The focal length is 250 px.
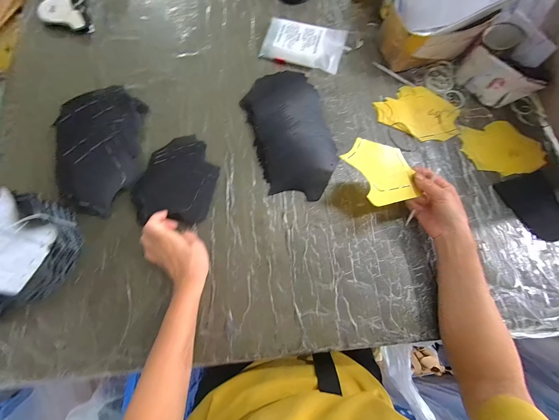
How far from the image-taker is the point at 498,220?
1.447 feet

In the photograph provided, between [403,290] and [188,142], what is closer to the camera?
[403,290]

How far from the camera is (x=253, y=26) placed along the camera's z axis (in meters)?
0.57

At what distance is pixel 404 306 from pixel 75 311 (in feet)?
1.75

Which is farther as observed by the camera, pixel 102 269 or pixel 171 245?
pixel 102 269

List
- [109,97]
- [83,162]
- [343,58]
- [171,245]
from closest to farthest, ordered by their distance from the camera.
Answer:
[171,245]
[83,162]
[109,97]
[343,58]

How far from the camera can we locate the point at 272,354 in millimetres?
378

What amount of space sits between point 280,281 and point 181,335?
0.16m

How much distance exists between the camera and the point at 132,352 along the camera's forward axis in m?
0.38

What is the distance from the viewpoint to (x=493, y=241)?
43.0cm

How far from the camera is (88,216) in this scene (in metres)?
0.44

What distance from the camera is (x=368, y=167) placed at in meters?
0.38

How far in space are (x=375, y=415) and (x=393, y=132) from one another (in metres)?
0.46

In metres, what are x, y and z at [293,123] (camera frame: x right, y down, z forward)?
(0.027, -0.170, 0.482)

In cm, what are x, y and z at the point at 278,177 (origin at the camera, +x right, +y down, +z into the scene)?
(-0.1, -6.1, 46.2)

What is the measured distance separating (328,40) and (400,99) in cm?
20.1

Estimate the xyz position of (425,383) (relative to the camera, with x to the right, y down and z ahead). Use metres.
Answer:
(0.448, 0.530, 0.751)

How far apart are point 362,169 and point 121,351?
46.8 centimetres

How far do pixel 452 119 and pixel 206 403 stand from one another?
681mm

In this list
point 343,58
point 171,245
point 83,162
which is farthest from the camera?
point 343,58

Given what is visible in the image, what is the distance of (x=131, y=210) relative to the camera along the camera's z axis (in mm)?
444

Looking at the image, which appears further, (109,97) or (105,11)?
(105,11)

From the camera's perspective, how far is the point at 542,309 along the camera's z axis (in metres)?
0.40
